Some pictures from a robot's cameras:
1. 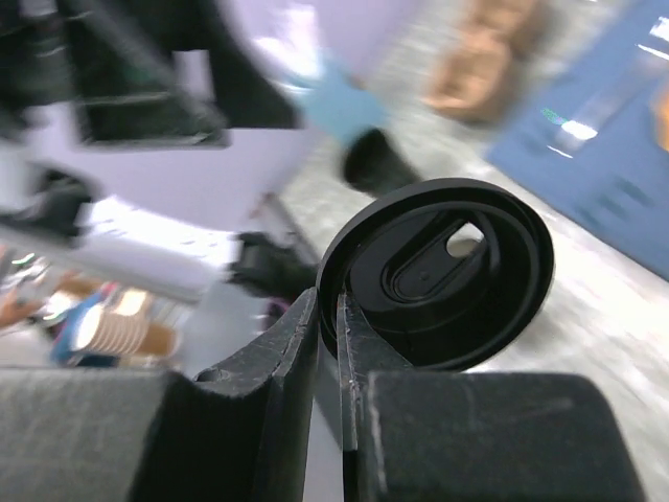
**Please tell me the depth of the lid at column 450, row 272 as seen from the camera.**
0.166 metres

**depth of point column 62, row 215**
0.508 metres

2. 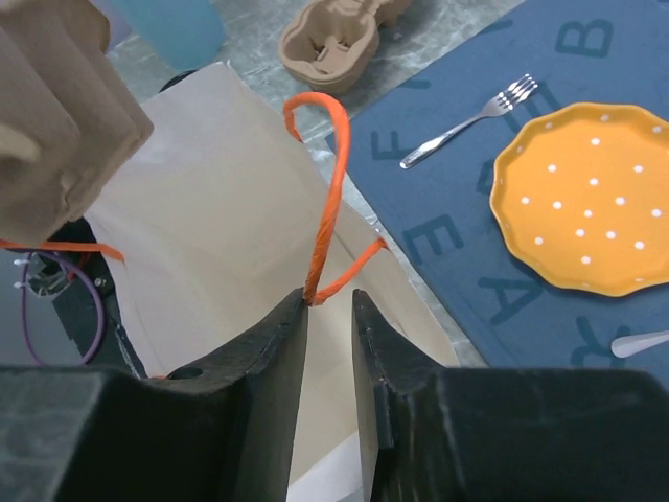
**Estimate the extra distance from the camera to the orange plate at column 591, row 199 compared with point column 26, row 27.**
0.285 metres

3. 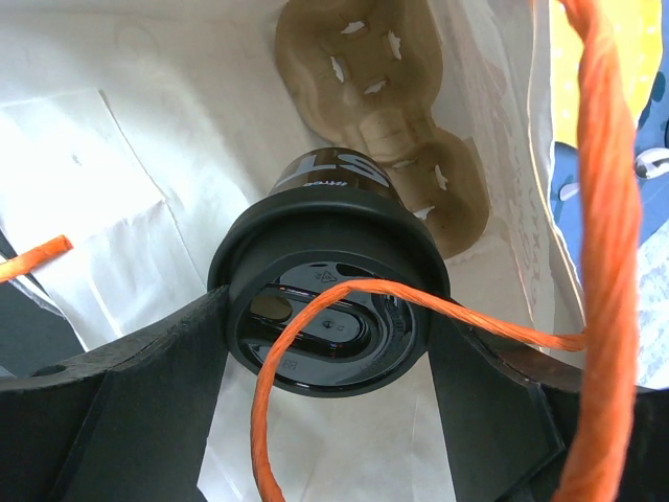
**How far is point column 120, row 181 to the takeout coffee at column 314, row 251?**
0.239 metres

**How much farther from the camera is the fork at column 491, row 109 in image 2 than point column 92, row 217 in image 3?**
0.168 metres

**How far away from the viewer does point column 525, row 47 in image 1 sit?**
0.563 metres

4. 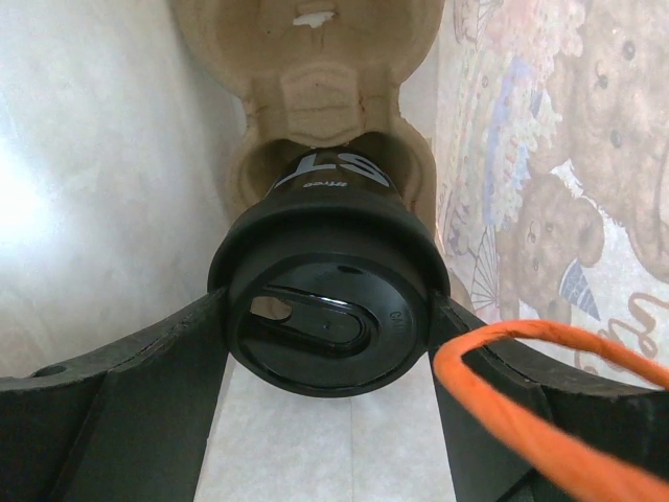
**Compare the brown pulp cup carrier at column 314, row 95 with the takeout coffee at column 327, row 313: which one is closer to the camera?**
The takeout coffee

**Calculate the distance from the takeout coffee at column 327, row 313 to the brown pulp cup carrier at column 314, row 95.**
0.098 metres

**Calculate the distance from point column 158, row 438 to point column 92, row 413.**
0.028 metres

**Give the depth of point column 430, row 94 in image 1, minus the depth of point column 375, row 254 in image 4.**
0.459 metres

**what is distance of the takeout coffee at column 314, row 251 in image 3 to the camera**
0.119 metres

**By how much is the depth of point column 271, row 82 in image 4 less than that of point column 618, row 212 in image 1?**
0.235 metres

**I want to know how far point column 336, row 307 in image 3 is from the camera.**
0.136 metres

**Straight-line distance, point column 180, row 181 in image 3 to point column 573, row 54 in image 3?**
0.397 metres

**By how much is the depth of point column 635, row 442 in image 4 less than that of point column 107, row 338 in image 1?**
0.768 metres

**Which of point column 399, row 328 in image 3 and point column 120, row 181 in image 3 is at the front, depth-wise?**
Point column 399, row 328 in image 3

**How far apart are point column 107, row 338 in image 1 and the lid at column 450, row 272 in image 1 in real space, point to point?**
0.845 metres

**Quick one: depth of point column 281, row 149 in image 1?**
0.876 metres

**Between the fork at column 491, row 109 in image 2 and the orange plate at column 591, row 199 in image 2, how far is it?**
0.144 metres

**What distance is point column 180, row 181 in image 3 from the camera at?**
0.309 metres

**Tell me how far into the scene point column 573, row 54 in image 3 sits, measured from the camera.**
0.410 metres

